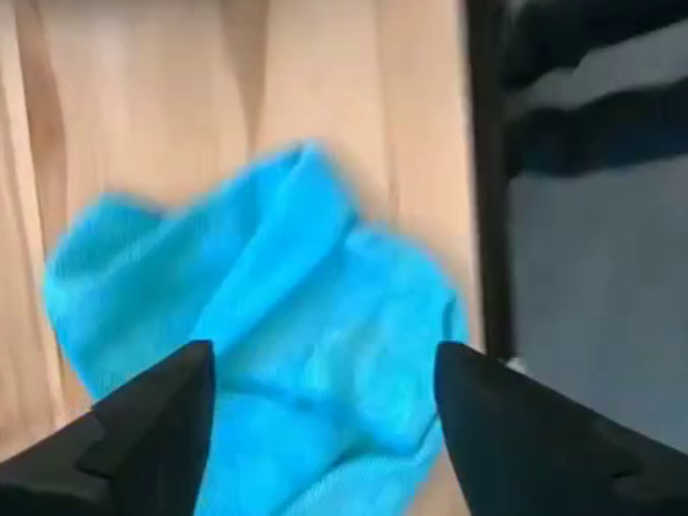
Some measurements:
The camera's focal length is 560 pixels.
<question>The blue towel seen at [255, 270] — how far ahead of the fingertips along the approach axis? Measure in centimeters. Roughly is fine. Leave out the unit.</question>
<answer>17</answer>
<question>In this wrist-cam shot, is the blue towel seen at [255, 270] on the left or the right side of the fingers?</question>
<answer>left</answer>
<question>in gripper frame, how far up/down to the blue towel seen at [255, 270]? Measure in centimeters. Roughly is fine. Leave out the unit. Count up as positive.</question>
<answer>-4</answer>
